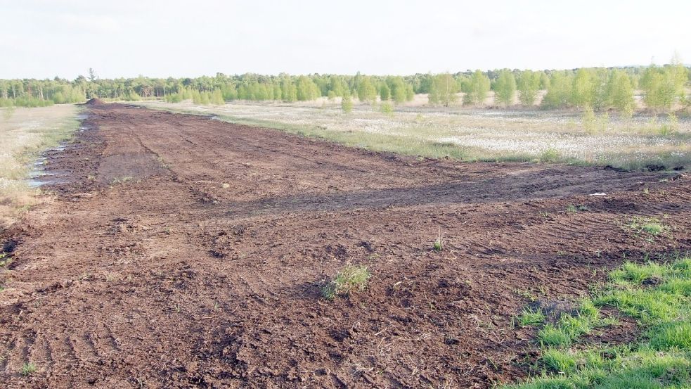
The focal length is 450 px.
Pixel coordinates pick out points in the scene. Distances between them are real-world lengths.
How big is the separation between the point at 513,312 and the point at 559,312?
48 cm

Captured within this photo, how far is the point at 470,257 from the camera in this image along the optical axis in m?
6.73

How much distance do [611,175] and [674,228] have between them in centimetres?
571

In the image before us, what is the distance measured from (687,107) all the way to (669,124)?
49.6 ft

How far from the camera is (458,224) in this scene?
8.51 m

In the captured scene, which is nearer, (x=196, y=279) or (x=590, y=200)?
(x=196, y=279)

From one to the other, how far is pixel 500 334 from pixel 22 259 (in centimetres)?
786

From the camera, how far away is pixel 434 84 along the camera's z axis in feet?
252

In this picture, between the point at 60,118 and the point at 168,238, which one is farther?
the point at 60,118

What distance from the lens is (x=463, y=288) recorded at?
18.7ft

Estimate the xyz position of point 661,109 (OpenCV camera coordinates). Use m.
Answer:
(30.97, -8.33, 44.03)

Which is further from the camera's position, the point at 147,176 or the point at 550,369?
the point at 147,176

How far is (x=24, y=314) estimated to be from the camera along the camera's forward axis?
18.7 ft

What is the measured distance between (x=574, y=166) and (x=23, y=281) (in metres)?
14.5

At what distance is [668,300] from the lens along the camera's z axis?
491cm

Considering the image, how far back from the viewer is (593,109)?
163ft

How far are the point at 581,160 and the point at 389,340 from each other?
13.0 meters

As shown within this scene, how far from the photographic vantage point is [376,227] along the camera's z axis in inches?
337

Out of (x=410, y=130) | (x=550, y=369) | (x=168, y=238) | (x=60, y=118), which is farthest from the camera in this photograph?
(x=60, y=118)

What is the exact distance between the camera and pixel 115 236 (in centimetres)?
894

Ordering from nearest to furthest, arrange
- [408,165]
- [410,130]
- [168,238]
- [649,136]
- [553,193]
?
[168,238], [553,193], [408,165], [649,136], [410,130]

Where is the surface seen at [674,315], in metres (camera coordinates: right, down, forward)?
(3.33, 1.22, 4.55)

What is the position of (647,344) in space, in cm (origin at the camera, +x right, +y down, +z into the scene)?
(276, 137, 412)
